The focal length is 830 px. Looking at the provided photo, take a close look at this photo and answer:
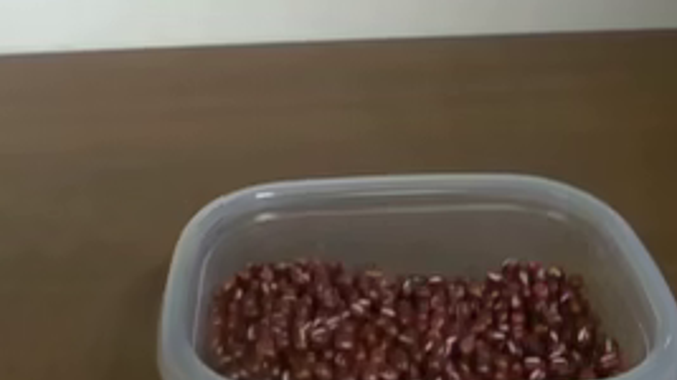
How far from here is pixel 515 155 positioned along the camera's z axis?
480 mm

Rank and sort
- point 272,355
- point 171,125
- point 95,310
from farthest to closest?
point 171,125 > point 95,310 > point 272,355

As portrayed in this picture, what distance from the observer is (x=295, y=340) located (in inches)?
10.95

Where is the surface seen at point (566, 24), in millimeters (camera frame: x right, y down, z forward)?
(173, -127, 630)

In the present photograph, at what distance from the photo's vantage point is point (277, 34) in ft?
2.036

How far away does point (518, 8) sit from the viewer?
62.1 cm

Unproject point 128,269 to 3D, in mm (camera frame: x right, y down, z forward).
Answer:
(-101, 38, 394)

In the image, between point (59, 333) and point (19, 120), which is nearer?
point (59, 333)

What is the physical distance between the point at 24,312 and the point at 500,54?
1.241ft

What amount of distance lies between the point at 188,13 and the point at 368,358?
15.82 inches

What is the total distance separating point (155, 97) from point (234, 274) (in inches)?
10.79

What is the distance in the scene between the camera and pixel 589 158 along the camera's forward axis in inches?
18.78

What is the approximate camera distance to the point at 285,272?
0.310 meters

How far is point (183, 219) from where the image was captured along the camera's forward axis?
16.84 inches

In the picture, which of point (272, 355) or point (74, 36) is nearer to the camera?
point (272, 355)

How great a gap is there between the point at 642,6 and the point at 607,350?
0.422 meters

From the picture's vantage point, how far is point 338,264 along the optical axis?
0.320m

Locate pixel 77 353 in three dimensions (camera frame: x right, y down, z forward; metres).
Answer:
(-0.111, 0.069, 0.348)

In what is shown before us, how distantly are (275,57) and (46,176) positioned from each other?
201mm

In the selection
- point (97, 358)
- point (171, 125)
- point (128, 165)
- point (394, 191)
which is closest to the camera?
point (394, 191)

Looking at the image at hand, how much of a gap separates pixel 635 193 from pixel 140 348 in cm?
26.8

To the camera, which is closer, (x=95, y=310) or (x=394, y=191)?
(x=394, y=191)

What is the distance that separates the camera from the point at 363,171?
1.536ft
